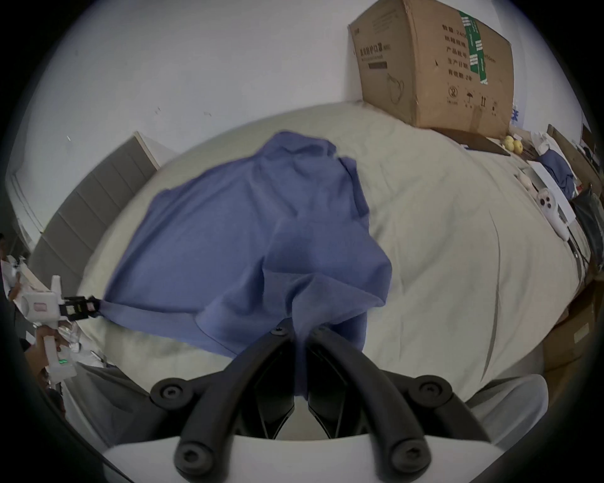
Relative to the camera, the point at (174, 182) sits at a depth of 0.543 metres.
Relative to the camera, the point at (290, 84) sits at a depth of 0.739 metres.
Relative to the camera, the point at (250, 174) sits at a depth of 0.335 metres.
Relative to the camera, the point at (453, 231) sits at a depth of 0.178 metres.
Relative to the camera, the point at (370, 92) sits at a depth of 0.650 metres.
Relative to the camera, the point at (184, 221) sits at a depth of 0.308 metres.
